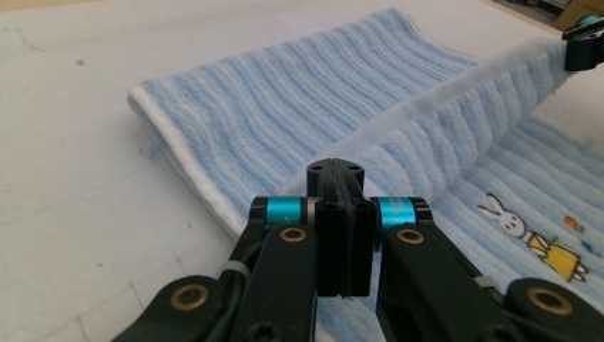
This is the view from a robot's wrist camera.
(1) Say the depth of the spot at 70,275.
Solution: Looks like 12.6 centimeters.
(2) Roughly how far is the spot at 225,127 from the spot at 9,157 in the actual scene?
Solution: Straight line: 11.1 centimeters.
(3) How far is the towel at 314,100 from me, looking through this camera?
Solution: 23.1 centimeters, roughly.
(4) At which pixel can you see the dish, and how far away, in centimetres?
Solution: I can't tell, because I don't see any dish.
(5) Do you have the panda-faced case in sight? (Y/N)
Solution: N
